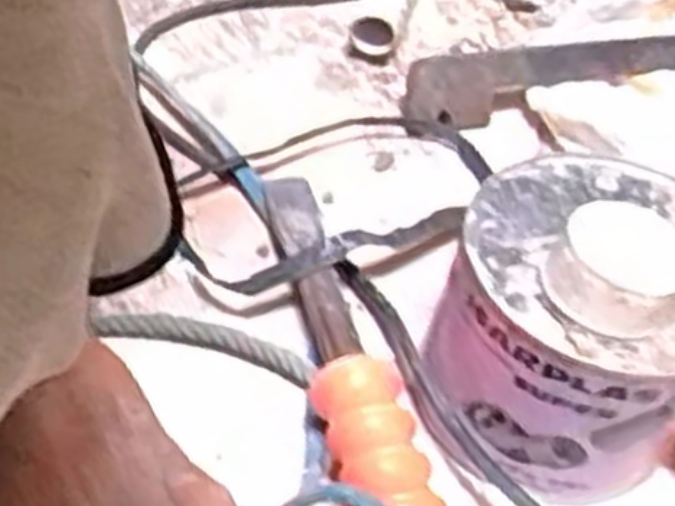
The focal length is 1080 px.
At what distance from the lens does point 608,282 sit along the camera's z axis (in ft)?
1.193

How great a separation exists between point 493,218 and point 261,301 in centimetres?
12.8

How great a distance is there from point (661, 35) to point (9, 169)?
0.543 m

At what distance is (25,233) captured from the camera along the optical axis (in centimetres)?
11.2

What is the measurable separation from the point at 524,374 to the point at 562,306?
1.10 inches

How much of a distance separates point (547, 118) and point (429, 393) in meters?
0.194

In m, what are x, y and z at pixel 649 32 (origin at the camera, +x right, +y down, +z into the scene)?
(0.156, -0.114, 0.601)

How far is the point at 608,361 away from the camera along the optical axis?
373 mm

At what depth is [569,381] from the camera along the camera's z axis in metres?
0.381

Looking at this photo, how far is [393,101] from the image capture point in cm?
57.7

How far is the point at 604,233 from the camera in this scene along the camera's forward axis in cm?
37.3

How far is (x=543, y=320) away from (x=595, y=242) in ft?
0.103

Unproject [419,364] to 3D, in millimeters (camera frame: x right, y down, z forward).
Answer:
(30, 43, 441)

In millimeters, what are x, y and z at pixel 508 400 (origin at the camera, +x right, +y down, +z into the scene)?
(57, 52, 402)

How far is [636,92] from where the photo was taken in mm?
586

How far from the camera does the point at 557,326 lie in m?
0.380

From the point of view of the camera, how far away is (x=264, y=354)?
1.477ft
